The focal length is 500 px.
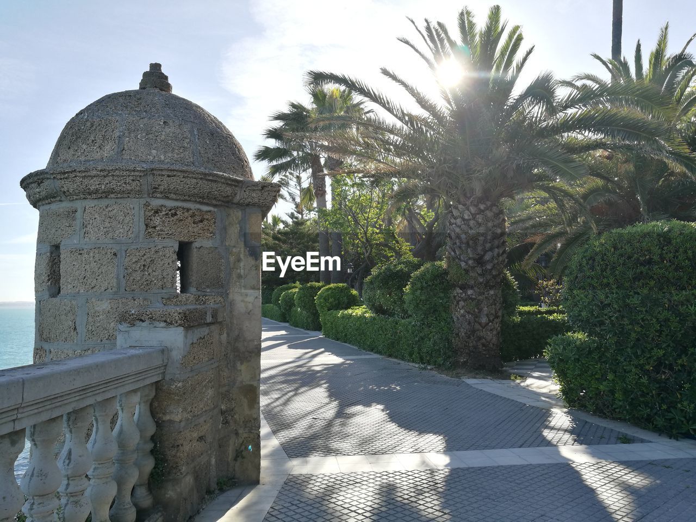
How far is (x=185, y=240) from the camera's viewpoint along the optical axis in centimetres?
343

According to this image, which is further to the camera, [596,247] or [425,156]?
[425,156]

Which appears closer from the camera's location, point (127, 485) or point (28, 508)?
point (28, 508)

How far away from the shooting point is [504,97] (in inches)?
370

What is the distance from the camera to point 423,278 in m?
10.2

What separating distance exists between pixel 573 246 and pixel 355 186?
344 inches

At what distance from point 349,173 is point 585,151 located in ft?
15.7

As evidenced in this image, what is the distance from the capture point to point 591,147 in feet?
31.2

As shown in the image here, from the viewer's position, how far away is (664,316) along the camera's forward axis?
5.45m

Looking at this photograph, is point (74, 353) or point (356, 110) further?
point (356, 110)

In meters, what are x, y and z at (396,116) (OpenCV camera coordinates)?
(0.95, -2.84, 9.91)

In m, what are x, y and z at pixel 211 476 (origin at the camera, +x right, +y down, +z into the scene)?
(-0.96, 1.52, 3.56)

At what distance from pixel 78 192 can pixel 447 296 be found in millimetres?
7850

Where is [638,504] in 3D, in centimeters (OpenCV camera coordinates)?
(211, 177, 367)

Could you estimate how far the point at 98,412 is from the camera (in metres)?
2.44

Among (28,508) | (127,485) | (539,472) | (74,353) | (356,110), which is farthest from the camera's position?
(356,110)

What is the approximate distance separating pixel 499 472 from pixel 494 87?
7.27 metres

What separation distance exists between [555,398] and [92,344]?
643 cm

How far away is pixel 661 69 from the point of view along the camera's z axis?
13.2m

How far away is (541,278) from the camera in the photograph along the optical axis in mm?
22969

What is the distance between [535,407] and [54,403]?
620cm

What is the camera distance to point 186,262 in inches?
139

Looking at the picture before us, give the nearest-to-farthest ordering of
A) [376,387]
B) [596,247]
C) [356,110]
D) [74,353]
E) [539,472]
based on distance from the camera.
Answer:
[74,353] → [539,472] → [596,247] → [376,387] → [356,110]
